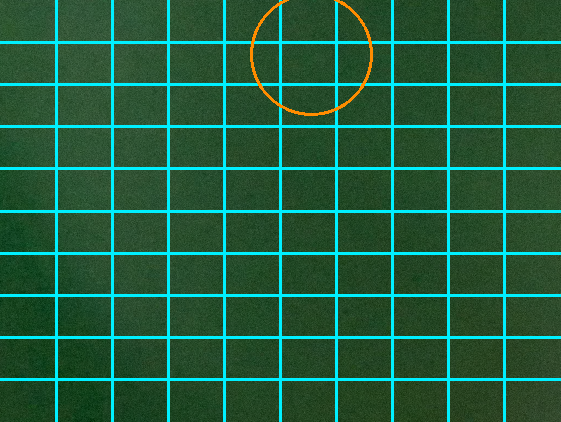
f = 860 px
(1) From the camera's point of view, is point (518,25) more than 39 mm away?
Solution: yes
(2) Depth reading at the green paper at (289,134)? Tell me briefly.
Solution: It's about 58 mm away.
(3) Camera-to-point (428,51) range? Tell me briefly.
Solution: About 61 mm from the camera.
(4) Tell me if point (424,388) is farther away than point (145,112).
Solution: yes
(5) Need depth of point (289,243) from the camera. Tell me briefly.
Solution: 61 mm from the camera.
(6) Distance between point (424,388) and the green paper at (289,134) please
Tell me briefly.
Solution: Around 29 mm, point to point.
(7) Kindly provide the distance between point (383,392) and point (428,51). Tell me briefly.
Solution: Just about 29 mm.
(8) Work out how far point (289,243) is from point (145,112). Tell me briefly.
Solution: My estimate is 14 mm.
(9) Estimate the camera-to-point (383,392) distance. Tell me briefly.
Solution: 72 mm from the camera.
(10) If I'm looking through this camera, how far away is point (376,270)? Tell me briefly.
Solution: Maybe 66 mm.
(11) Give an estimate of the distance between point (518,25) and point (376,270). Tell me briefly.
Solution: The distance is about 22 mm.
